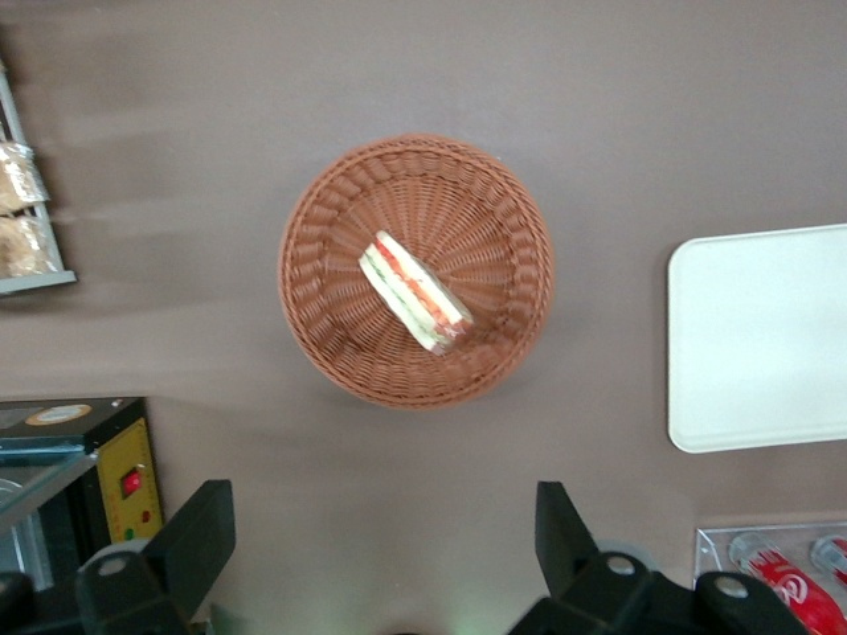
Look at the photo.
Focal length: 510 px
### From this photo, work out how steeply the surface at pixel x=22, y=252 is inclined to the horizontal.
approx. 6°

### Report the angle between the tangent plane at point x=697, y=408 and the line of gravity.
approx. 90°

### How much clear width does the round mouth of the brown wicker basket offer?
approx. 27.5 cm

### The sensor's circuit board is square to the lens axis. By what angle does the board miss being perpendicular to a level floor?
approx. 79°

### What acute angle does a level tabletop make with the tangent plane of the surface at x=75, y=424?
approx. 89°

